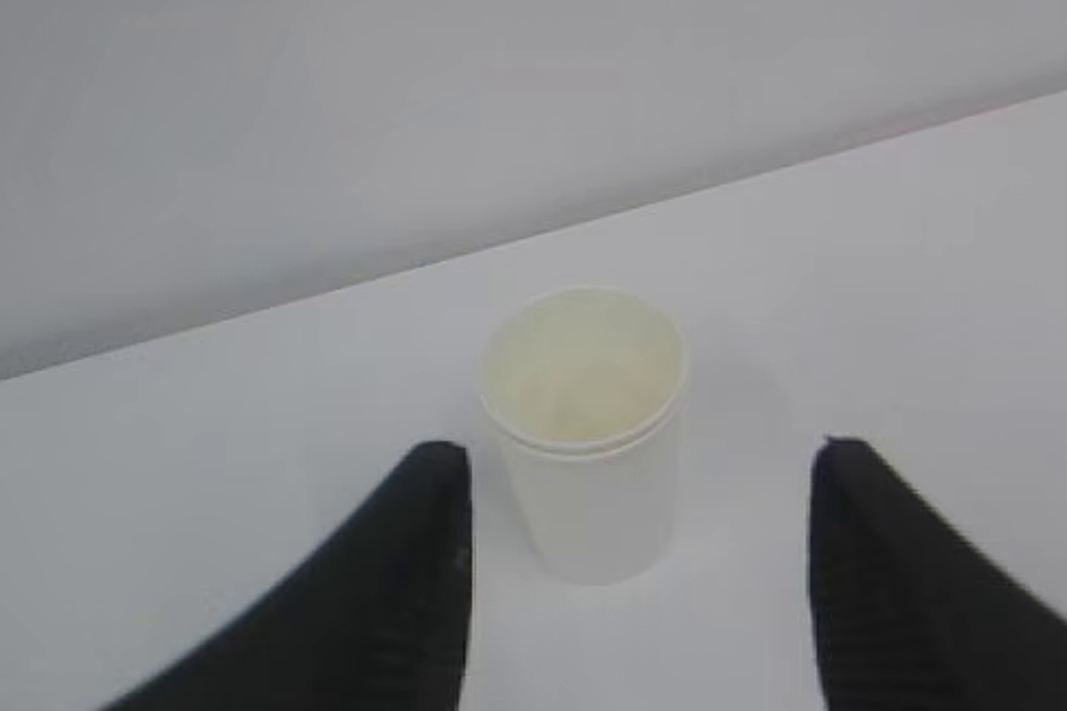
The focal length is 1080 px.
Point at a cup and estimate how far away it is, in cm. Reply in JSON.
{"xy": [585, 371], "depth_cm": 38.0}
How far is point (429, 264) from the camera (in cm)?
55.9
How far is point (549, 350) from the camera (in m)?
0.371
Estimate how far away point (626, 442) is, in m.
0.327
